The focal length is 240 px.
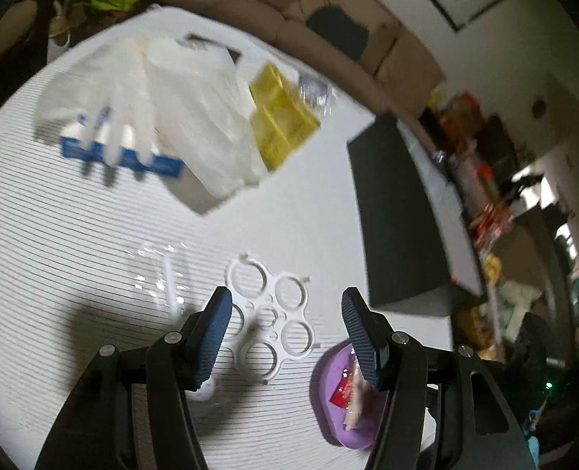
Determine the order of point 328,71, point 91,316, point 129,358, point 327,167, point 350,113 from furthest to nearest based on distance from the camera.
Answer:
1. point 328,71
2. point 350,113
3. point 327,167
4. point 91,316
5. point 129,358

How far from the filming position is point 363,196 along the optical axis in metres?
0.371

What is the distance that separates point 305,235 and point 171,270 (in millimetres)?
154

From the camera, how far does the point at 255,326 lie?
0.629 ft

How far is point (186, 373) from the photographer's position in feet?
0.206

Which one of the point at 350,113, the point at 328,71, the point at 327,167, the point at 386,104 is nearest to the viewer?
the point at 327,167

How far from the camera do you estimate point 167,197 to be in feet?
0.623

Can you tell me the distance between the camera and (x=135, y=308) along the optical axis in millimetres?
141

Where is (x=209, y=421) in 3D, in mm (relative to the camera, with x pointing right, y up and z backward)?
(-61, -145, -134)

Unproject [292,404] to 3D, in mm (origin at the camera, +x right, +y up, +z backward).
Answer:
(4, -156, -177)

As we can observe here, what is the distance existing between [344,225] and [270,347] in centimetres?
19.4

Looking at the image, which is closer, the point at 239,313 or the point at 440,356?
the point at 440,356

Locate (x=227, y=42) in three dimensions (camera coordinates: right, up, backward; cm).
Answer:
(-12.7, 39.7, -35.6)

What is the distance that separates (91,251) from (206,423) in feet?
0.520

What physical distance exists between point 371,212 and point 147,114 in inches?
12.44

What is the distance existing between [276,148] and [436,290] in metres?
0.244

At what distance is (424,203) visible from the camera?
0.871ft

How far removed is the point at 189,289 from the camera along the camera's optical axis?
0.172 metres

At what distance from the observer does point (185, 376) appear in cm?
6.1

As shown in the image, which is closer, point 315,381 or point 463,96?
point 315,381

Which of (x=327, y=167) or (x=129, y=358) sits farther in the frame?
(x=327, y=167)

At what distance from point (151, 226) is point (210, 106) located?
12.3 centimetres

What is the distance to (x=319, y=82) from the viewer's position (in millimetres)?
425
